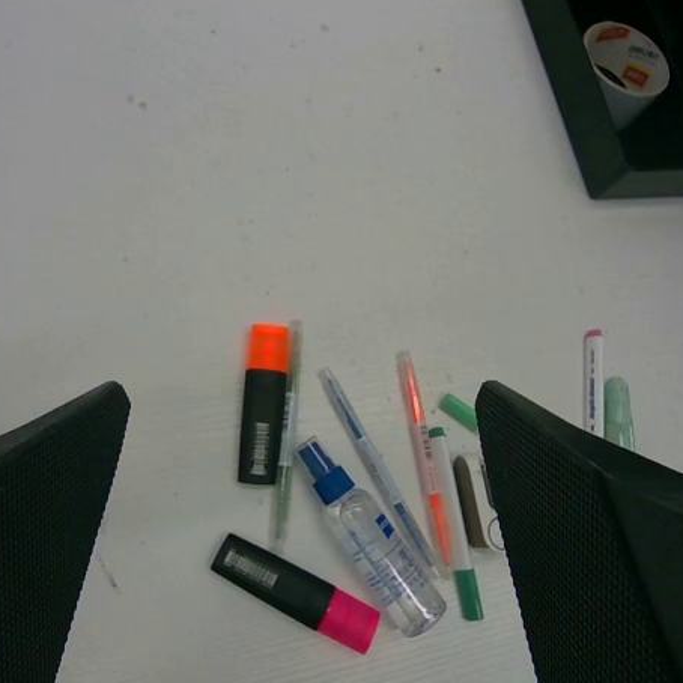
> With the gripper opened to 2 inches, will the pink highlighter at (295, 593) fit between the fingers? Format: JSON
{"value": true}
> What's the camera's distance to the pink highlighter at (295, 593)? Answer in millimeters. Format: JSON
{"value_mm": 337}
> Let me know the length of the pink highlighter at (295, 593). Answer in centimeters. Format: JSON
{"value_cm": 10.3}
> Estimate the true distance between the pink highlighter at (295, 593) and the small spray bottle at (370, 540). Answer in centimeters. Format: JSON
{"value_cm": 5.3}
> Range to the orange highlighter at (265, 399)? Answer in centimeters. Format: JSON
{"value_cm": 37.3}
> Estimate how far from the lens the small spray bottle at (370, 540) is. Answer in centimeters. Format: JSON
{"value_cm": 34.6}
